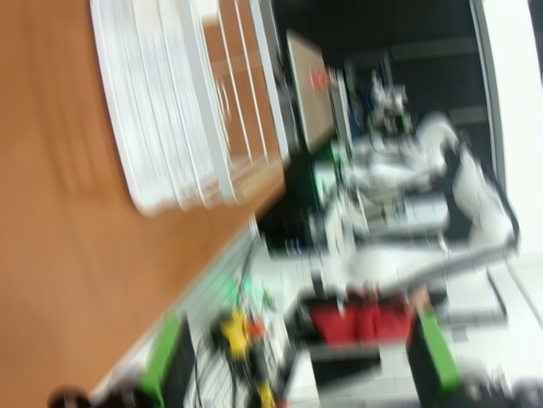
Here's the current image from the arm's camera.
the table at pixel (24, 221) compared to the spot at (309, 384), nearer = table at pixel (24, 221)
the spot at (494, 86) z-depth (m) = 3.57
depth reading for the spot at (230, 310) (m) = 0.86
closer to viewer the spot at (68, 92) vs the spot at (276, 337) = spot at (68, 92)
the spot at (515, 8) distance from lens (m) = 3.25
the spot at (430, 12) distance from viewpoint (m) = 3.93
